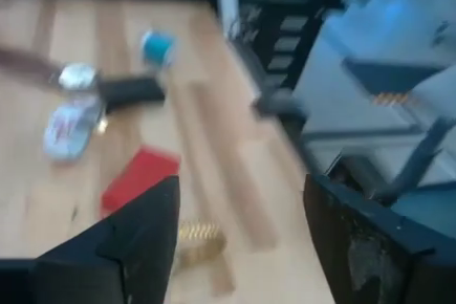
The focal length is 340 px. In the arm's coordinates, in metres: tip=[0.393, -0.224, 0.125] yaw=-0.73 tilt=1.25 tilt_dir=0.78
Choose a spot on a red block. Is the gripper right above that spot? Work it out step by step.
Red block: pixel (153, 165)
Spot straight below the gripper: below the image
Error right in the image ≈ -0.042 m
Error up in the image ≈ 0.120 m
Image right, in the arm's axes = (cos(yaw), sin(yaw)) = (cos(-0.73), sin(-0.73)) = (0.745, -0.667)
Image up, in the arm's axes = (-sin(yaw), cos(yaw)) = (0.667, 0.745)
Move = error right * image right + error up * image up = -0.042 * (0.745, -0.667) + 0.120 * (0.667, 0.745) = (0.049, 0.117) m
Target = tip + move = (0.393, -0.224) + (0.049, 0.117) = (0.442, -0.107) m
Length of the move = sqrt(0.049^2 + 0.117^2) = 0.127 m
Lined up (within 0.02 m)? 0.127 >= 0.02, so no
